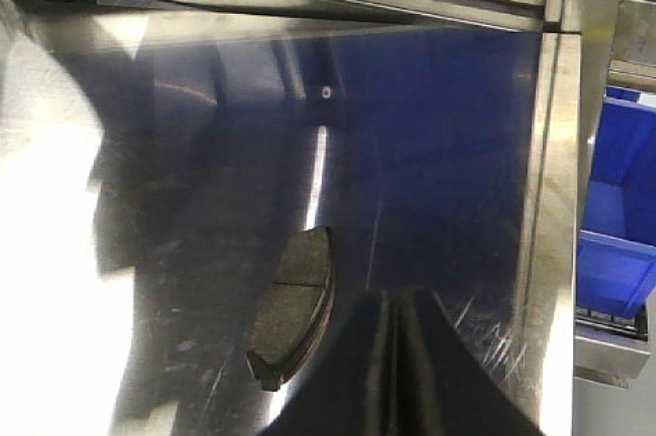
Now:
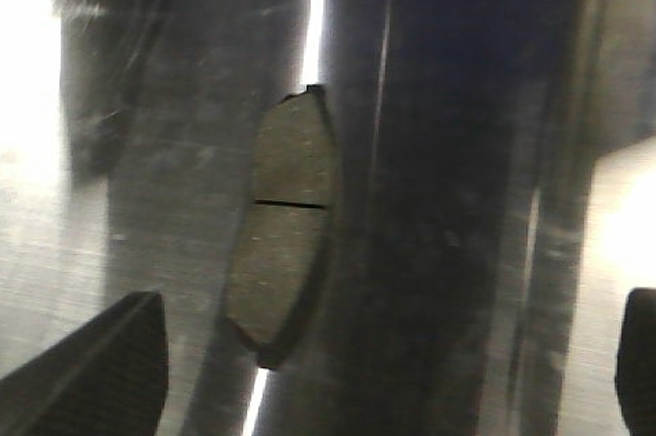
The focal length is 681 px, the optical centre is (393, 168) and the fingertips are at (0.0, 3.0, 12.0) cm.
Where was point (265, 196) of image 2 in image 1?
[284, 280]
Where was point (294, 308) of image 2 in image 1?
[296, 343]
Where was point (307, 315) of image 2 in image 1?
[304, 350]
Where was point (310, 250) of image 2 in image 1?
[311, 309]
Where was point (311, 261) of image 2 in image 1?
[312, 316]
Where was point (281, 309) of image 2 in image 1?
[286, 343]
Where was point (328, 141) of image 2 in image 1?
[330, 253]
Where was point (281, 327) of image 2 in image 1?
[285, 353]
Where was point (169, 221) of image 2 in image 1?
[213, 302]
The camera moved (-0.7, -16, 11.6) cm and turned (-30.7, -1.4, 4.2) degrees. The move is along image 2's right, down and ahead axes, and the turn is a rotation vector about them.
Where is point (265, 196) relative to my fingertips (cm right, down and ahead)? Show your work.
In image 1: (284, 280)
Lens distortion: small
With the camera's turn undone = (284, 280) rotated by (30.7, 1.4, -4.2) degrees = (291, -90)
Disparity in y = -90 - 196 = -286 px
Pixels from centre = -90 - 168 = -258 px
Depth = (focal length * move down - pixels from centre * move ahead) / disparity = (681 * (-16) - (-258) * 11.6) / (-286) = (-10896 - (-2992.8)) / (-286) = -7903.2 / (-286) = 27.6 cm
Right of the camera = (x - centre x) * depth / focal length = (265 - 393) * 27.6 / 681 = -5.2 cm
Down from the camera = (y - centre y) * depth / focal length = (196 - 168) * 27.6 / 681 = 1.1 cm
From the fingertips = (right, down, depth) - fingertips = (-5.2, 1.1, 27.6) - (0.0, 3.0, 12.0) = (-5.2, -1.9, 15.6) cm
Would the fingertips close on that exact spot? no
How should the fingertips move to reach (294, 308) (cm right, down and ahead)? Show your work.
In image 1: (296, 343)
Lens distortion: small
With the camera's turn undone = (296, 343) rotated by (30.7, 1.4, -4.2) degrees = (312, -24)
Disparity in y = -24 - 308 = -332 px
Pixels from centre = -24 - 168 = -192 px
Depth = (focal length * move down - pixels from centre * move ahead) / disparity = (681 * (-16) - (-192) * 11.6) / (-332) = (-10896 - (-2227.2)) / (-332) = -8668.8 / (-332) = 26.1 cm
Right of the camera = (x - centre x) * depth / focal length = (294 - 393) * 26.1 / 681 = -3.8 cm
Down from the camera = (y - centre y) * depth / focal length = (308 - 168) * 26.1 / 681 = 5.4 cm
From the fingertips = (right, down, depth) - fingertips = (-3.8, 5.4, 26.1) - (0.0, 3.0, 12.0) = (-3.8, 2.4, 14.1) cm
Would the fingertips close on that exact spot? no
